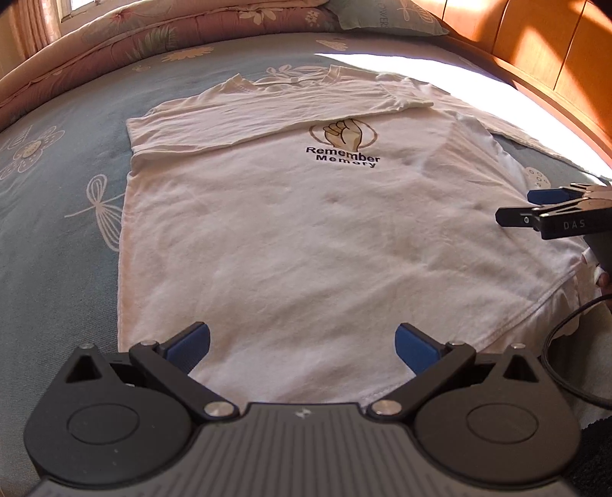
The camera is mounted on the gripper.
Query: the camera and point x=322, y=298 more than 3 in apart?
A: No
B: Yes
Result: B
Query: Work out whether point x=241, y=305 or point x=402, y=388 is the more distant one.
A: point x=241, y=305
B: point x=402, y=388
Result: A
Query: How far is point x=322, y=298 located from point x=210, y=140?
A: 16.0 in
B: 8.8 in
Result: B
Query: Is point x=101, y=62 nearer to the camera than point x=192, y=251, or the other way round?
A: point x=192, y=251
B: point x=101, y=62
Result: A
